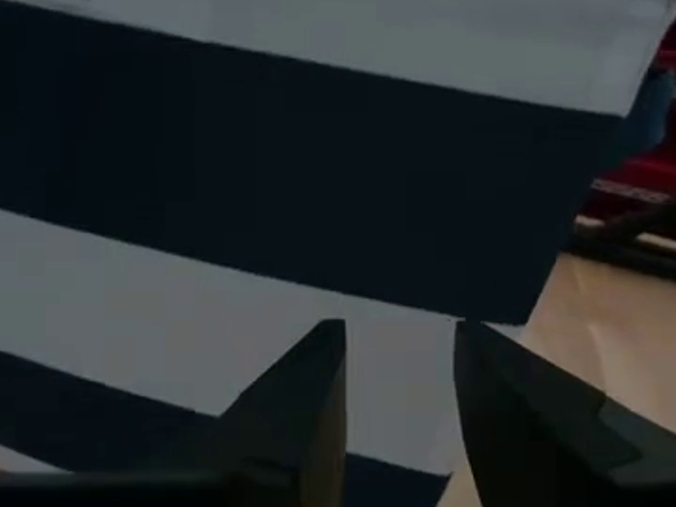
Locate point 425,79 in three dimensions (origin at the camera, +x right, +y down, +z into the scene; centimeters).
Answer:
(2.2, -4.3, 15.0)

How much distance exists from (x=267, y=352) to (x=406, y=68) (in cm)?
10.0

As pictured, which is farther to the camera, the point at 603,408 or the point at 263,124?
the point at 263,124

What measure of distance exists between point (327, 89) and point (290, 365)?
92 millimetres

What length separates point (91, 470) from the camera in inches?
10.05

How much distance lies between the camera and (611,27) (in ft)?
0.437

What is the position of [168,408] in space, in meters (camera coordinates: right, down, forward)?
(-0.062, 0.056, 0.223)

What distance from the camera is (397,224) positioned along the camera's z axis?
0.552 feet

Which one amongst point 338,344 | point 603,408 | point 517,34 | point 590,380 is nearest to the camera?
point 603,408

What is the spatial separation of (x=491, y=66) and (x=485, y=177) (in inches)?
1.10

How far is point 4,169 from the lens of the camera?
192 mm

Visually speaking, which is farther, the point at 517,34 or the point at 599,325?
the point at 599,325

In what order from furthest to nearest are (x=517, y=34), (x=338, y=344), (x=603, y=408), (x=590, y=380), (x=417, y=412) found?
(x=590, y=380), (x=417, y=412), (x=517, y=34), (x=338, y=344), (x=603, y=408)

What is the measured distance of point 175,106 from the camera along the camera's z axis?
0.169 metres

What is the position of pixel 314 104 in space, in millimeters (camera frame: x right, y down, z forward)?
(-6, -39, 160)

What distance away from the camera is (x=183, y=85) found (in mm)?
165

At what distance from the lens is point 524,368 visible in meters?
0.085

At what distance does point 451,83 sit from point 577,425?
0.331 feet

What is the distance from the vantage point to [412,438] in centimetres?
19.9

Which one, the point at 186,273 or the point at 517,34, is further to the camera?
the point at 186,273

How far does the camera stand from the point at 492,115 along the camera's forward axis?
0.487 ft

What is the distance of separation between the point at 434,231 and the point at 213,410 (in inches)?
4.19

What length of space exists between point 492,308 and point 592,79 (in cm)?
6.6
